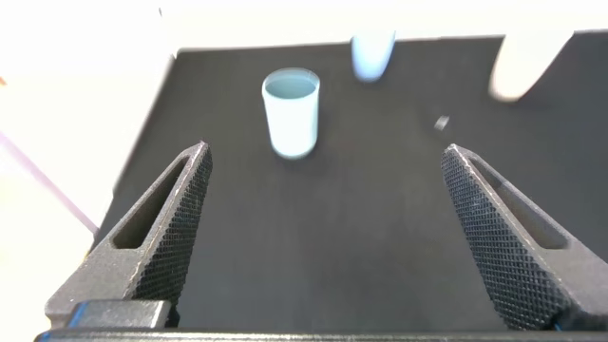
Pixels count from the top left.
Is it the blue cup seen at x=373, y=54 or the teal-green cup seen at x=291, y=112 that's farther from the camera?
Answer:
blue cup
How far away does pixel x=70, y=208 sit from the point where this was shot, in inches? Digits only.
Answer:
14.7
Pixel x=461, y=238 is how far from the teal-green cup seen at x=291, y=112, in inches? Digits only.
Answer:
9.5
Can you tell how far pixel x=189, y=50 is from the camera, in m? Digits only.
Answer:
0.682
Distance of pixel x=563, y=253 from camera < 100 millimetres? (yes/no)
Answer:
yes
